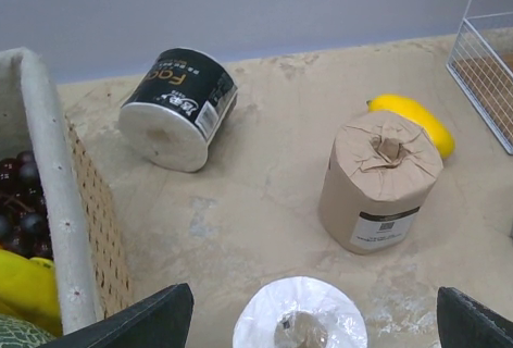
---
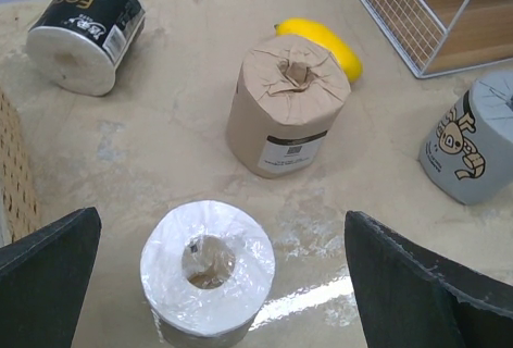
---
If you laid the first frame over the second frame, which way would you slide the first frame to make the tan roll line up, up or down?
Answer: up
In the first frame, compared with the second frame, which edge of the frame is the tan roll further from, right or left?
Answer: left
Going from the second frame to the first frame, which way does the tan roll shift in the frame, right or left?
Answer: right
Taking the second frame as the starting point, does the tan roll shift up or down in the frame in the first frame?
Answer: down
